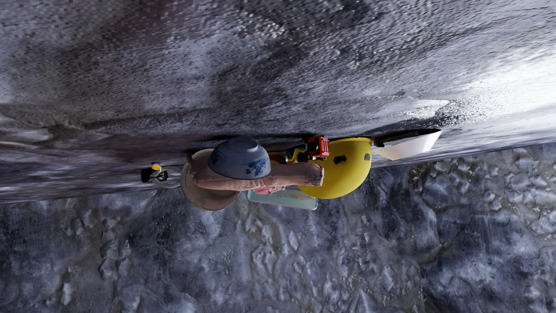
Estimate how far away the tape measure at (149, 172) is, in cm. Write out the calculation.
Edge pixels: (140, 175), (168, 175)
Actual size across the view ≈ 8.2 cm
Apparent size = 168 − 140 = 28 px
Focal length ≈ 400 px
Distance from the camera = focal length × actual size ÷ apparent size = 400 × 8.2 ÷ 28 = 117.1 cm
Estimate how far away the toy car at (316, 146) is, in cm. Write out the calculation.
Edge pixels: (305, 148), (328, 148)
Actual size across the view ≈ 4.8 cm
Apparent size = 328 − 305 = 23 px
Distance from the camera = focal length × actual size ÷ apparent size = 400 × 4.8 ÷ 23 = 83.5 cm
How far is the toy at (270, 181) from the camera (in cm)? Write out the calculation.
Edge pixels: (190, 169), (323, 181)
Actual size across the view ≈ 26.6 cm
Apparent size = √((323 − 190)² + (181 − 169)²) = 134 px
Distance from the camera = focal length × actual size ÷ apparent size = 400 × 26.6 ÷ 134 = 79.4 cm
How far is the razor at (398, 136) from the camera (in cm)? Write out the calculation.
Edge pixels: (373, 143), (418, 132)
Actual size across the view ≈ 11.0 cm
Apparent size = √((418 − 373)² + (143 − 132)²) = 46 px
Distance from the camera = focal length × actual size ÷ apparent size = 400 × 11.0 ÷ 46 = 95.7 cm
